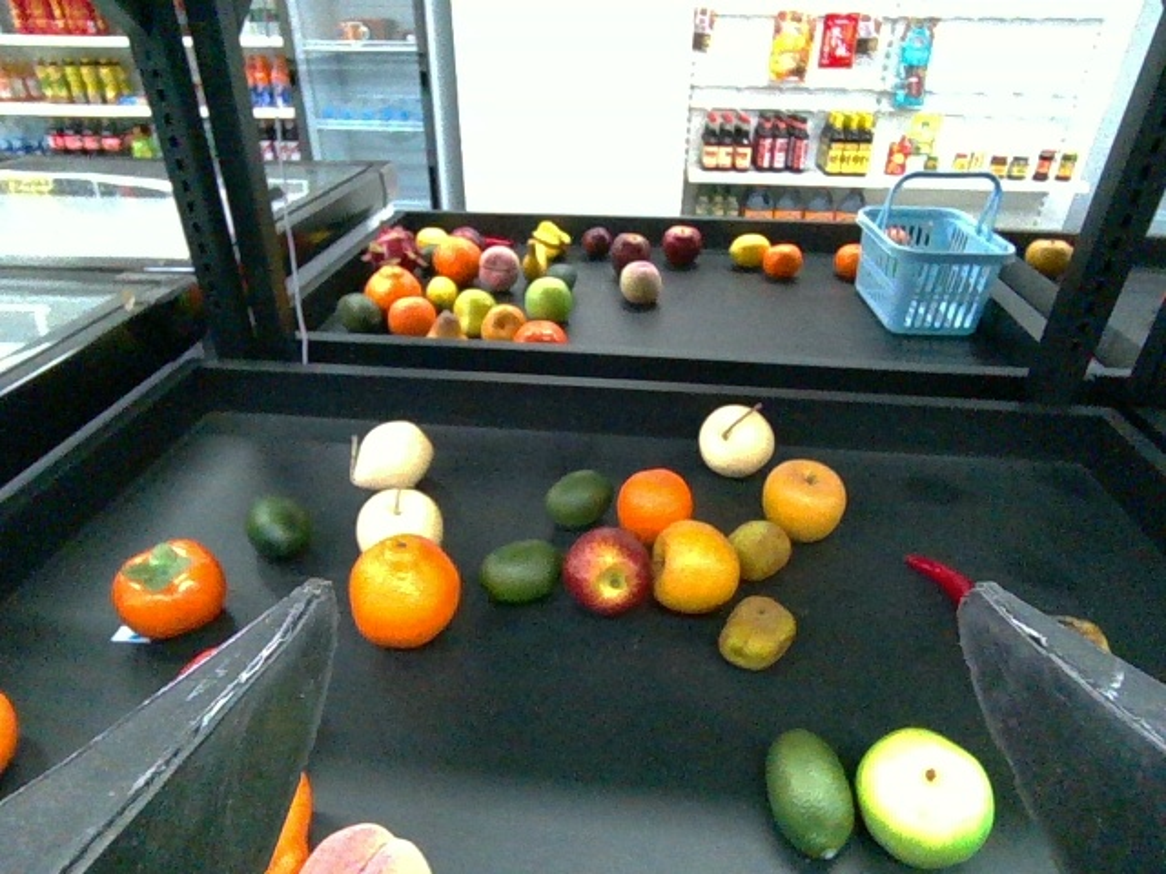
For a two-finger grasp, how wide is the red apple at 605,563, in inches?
I'd say 3.2 inches.
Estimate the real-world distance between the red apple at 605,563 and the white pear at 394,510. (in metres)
Looks like 0.220 metres.
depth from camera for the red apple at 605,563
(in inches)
26.1 inches or so.
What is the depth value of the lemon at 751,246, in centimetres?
I'd estimate 169.5 centimetres.
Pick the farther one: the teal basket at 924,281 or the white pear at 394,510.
That's the teal basket.
